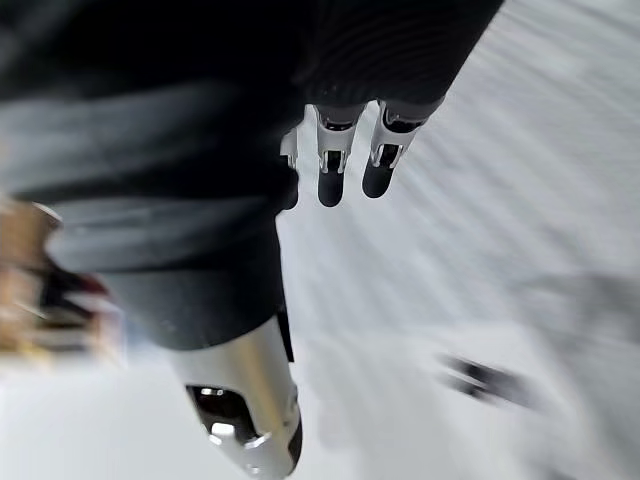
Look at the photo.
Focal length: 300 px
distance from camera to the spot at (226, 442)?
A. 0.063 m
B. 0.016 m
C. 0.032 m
A. 0.063 m
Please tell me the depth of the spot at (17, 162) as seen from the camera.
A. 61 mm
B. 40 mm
B. 40 mm
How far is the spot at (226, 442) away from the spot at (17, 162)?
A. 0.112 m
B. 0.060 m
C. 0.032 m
B. 0.060 m
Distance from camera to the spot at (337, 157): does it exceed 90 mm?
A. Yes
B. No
A. Yes
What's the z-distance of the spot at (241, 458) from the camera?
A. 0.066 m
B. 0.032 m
A. 0.066 m
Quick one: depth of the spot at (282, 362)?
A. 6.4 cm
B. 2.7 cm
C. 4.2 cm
A. 6.4 cm
